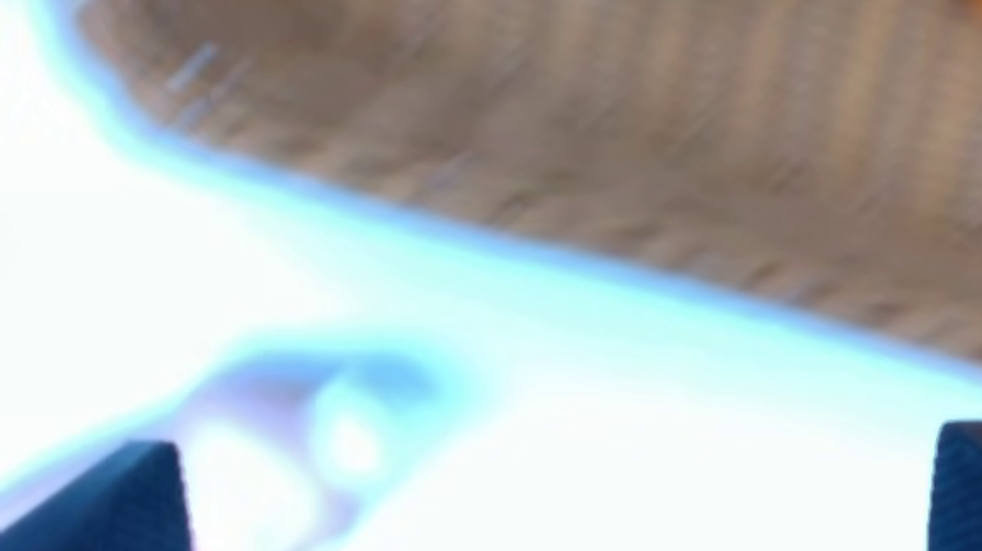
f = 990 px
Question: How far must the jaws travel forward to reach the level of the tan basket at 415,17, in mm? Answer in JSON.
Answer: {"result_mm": 151}

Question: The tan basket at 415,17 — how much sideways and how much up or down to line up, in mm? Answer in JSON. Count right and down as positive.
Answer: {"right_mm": -31, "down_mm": -29}

